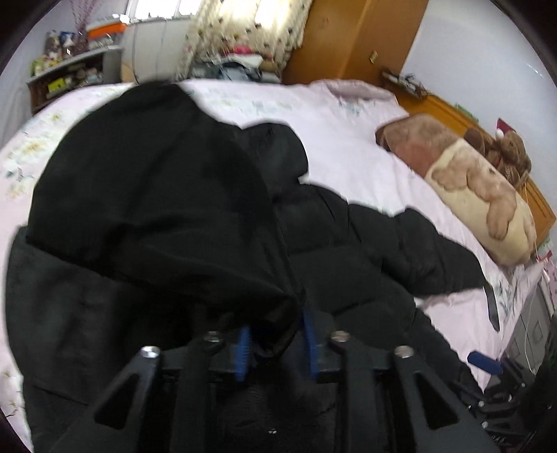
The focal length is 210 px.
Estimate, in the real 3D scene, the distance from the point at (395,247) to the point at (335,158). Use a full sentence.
As the crow flies, the point at (395,247) to the point at (335,158) is 29 cm.
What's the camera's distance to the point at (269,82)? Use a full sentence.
The distance from the camera to the point at (269,82) is 119 cm.
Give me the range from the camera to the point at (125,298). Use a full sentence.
The range from the camera to the point at (125,298) is 12 cm.
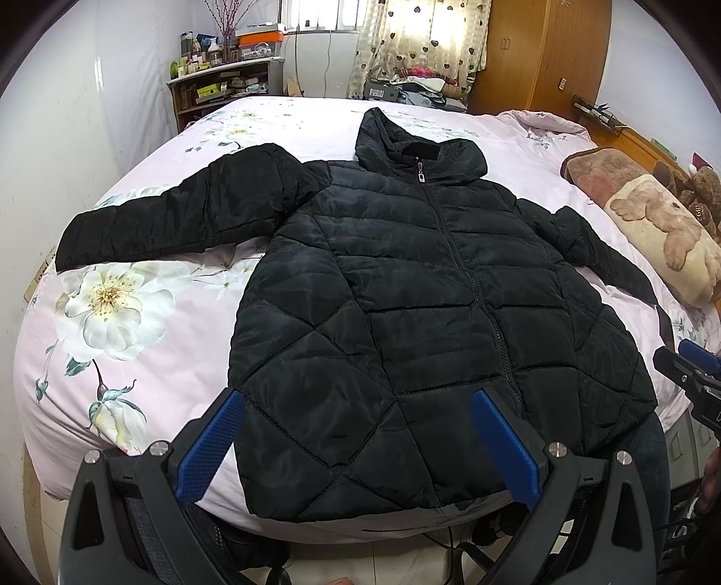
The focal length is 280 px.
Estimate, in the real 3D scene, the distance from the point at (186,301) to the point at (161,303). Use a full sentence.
As the crow flies, the point at (186,301) to the point at (161,303) is 3 cm.
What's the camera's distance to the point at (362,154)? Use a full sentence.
The distance from the camera to the point at (362,154) is 39 cm.
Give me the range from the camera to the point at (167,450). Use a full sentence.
The range from the camera to the point at (167,450) is 6 cm.
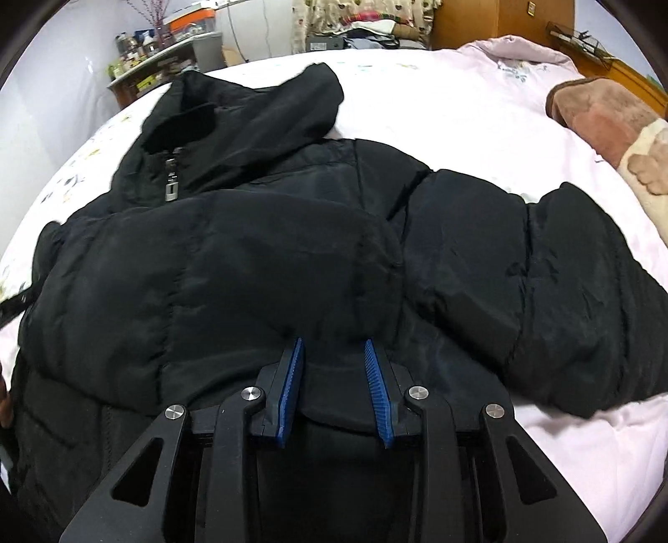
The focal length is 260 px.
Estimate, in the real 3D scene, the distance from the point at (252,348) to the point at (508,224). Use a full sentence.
As the crow flies, the point at (252,348) to the point at (508,224) is 15 cm.
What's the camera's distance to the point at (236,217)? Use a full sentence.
The distance from the camera to the point at (236,217) is 12 cm.
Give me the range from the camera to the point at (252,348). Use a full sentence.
The range from the camera to the point at (252,348) is 11 cm.
